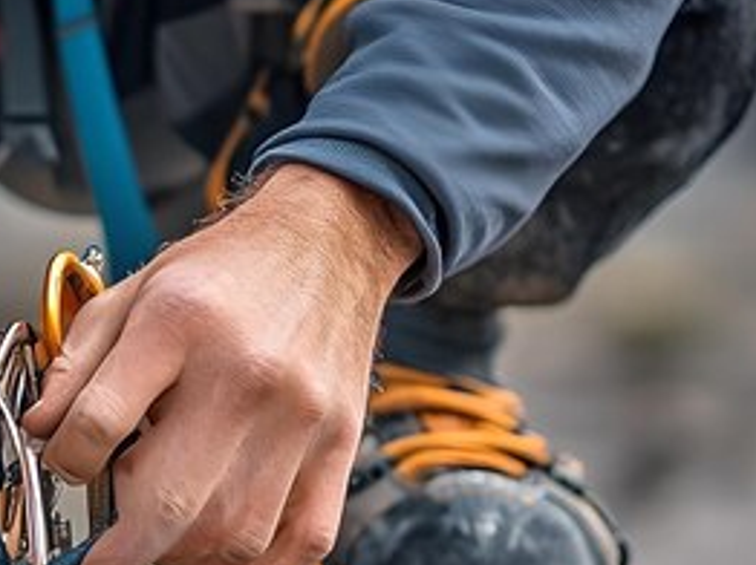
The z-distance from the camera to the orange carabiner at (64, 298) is 4.1 feet.
